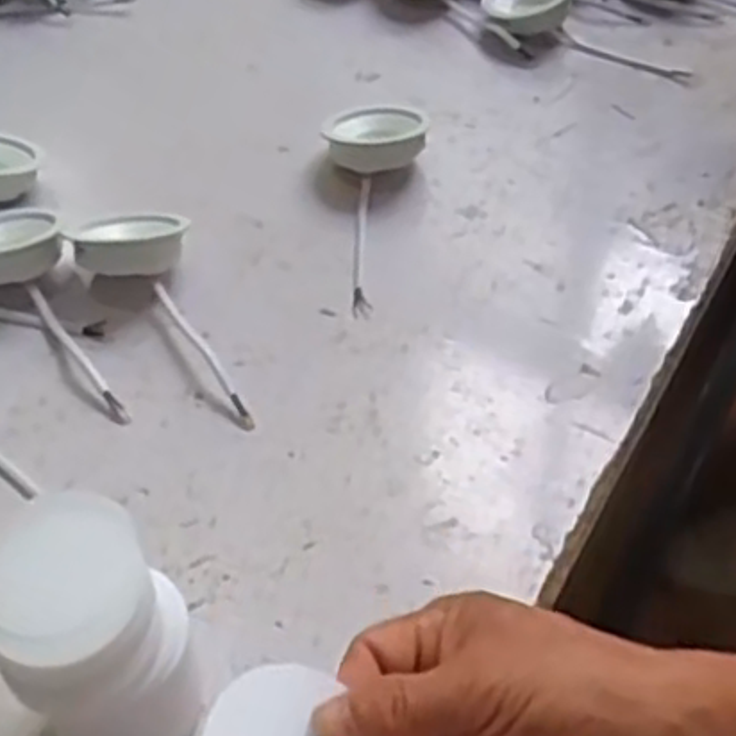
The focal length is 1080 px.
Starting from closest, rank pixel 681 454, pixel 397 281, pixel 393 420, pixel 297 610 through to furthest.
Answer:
pixel 297 610
pixel 393 420
pixel 397 281
pixel 681 454

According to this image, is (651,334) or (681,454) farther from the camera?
(681,454)

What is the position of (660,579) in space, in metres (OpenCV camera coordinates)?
(0.341, 0.240, 1.314)

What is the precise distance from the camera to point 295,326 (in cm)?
60.7

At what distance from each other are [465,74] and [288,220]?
198mm

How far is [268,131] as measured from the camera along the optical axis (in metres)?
0.728

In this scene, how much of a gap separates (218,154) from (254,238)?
9.1 cm

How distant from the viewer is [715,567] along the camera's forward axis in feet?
4.300

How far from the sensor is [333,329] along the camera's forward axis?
60.6 cm

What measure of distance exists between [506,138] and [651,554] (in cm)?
73.8

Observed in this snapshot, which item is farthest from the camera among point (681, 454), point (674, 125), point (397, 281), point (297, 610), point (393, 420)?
point (681, 454)

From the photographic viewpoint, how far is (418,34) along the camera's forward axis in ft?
2.665

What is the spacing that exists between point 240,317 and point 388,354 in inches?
3.44

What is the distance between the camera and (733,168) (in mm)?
695

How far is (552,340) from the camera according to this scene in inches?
23.44

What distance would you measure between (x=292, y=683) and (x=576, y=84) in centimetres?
50.9

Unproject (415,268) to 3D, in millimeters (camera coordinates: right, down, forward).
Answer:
(28, -59, 630)

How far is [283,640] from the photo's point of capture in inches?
19.34

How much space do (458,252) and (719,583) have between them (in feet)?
2.702

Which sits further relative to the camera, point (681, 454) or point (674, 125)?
point (681, 454)

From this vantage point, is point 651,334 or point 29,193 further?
point 29,193

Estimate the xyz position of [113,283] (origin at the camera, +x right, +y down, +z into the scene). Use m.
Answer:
(-0.146, -0.050, 0.620)

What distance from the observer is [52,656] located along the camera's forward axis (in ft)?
1.291
